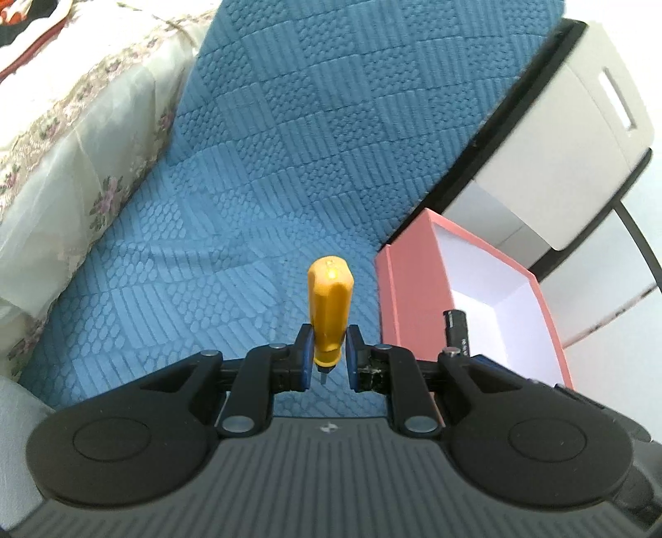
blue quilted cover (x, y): (289,145)
